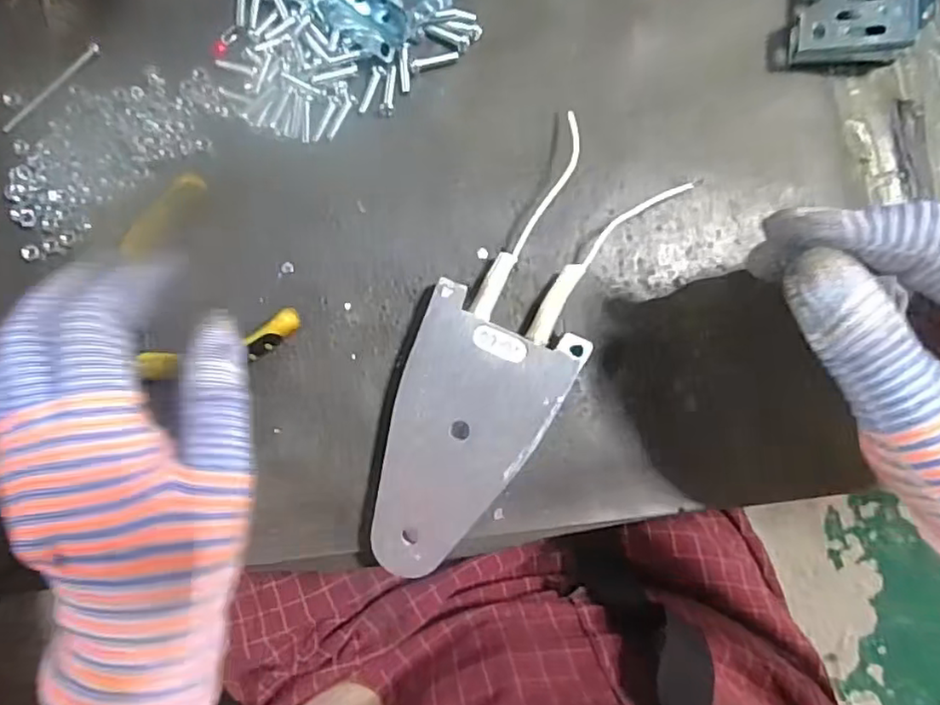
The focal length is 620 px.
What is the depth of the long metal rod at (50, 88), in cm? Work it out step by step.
Endpoints: (3, 133), (98, 45)
Physical size ~ 6.5 cm
Apparent size = sqrt((98 - 3)**2 + (133 - 45)**2) = 129 px
Distance from the camera = focal length * physical size / apparent size = 620 * 6.5 / 129 = 31.2 cm
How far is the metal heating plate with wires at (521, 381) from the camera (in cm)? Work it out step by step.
Endpoints: (647, 199), (422, 577)
Physical size ~ 19.9 cm
Apparent size = sqrt((647 - 422)**2 + (577 - 199)**2) = 440 px
Distance from the camera = focal length * physical size / apparent size = 620 * 19.9 / 440 = 28.0 cm
